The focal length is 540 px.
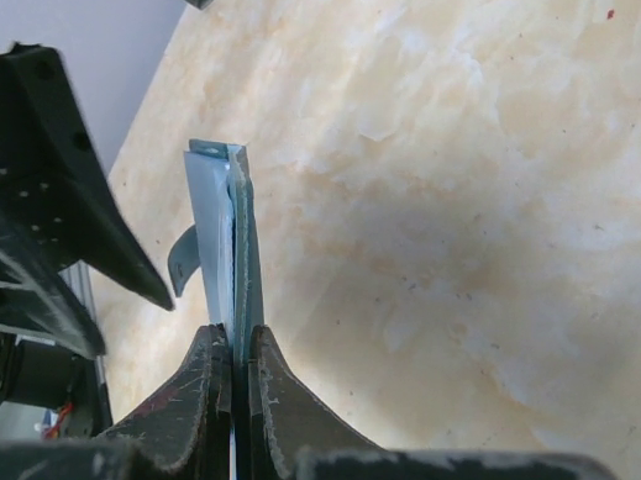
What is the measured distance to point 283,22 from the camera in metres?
0.411

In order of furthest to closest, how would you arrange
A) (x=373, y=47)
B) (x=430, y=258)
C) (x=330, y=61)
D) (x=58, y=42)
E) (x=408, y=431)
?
(x=58, y=42)
(x=330, y=61)
(x=373, y=47)
(x=430, y=258)
(x=408, y=431)

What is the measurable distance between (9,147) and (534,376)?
0.730ft

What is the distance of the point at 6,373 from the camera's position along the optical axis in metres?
0.451

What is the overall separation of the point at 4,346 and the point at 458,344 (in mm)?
429

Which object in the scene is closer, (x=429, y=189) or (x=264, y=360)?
(x=264, y=360)

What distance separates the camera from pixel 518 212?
0.678 feet

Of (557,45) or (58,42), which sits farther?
(58,42)

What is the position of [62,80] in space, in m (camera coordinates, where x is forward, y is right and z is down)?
(0.217, -0.110, -0.068)

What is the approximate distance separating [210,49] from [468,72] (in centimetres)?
34.1

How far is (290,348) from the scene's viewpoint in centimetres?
28.1

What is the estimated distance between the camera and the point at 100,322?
533mm

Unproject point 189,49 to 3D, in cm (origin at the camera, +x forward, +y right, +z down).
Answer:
(57.2, -14.3, -20.6)

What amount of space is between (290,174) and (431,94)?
0.344 ft

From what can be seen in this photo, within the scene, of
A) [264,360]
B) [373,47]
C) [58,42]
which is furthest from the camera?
[58,42]

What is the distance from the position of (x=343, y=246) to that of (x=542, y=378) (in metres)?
0.120

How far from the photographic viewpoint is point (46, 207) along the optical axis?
0.234 m

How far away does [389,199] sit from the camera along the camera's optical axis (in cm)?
26.1

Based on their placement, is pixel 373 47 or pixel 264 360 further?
pixel 373 47

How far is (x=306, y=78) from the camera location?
358 mm

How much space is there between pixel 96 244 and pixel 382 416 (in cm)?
14.2

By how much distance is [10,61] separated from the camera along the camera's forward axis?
0.203m

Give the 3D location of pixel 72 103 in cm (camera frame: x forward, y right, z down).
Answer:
(22.0, -10.6, -5.9)
